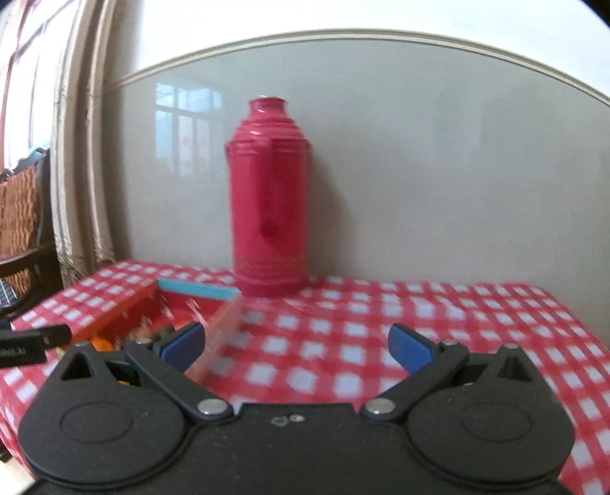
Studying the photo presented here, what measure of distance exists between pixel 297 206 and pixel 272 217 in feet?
0.193

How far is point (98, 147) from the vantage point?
2.039ft

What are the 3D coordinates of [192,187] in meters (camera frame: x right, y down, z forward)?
(-0.260, -0.177, 0.658)

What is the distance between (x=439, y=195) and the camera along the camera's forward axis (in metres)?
0.534

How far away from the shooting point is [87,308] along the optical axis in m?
0.443

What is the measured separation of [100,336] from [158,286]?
0.503 ft

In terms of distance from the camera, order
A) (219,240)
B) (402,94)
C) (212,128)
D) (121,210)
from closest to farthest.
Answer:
1. (402,94)
2. (212,128)
3. (219,240)
4. (121,210)

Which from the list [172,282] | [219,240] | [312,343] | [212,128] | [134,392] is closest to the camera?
[134,392]

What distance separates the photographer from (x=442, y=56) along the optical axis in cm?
43.4

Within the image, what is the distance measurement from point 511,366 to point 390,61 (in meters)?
0.615

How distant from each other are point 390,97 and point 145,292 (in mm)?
598

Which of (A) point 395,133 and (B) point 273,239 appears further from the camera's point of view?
(A) point 395,133

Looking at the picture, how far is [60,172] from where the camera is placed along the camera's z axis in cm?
56.7

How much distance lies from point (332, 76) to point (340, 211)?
11.69 inches

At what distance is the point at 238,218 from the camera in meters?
0.491

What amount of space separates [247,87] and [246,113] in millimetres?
63

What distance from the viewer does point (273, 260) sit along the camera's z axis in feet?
1.623

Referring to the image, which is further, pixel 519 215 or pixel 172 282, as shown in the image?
pixel 519 215

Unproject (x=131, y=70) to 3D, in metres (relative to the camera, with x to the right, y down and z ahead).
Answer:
(-0.499, -0.568, 0.606)

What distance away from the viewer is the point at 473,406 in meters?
0.050

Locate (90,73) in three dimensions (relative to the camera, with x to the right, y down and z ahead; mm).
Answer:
(-604, -542, 528)

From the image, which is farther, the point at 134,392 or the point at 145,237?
the point at 145,237

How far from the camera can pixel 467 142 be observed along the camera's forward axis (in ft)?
1.587
